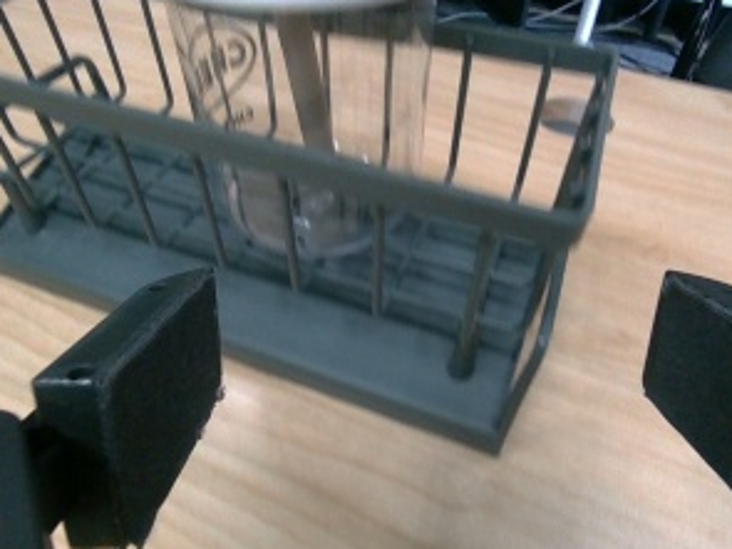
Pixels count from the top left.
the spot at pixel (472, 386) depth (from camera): 18.5 cm
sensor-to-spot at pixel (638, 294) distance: 23.6 cm
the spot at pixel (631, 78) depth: 37.2 cm
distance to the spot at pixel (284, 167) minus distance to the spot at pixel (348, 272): -7.3 cm
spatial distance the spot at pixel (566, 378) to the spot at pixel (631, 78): 26.6 cm
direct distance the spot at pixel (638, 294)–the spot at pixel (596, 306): 2.2 cm
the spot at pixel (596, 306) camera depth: 23.1 cm
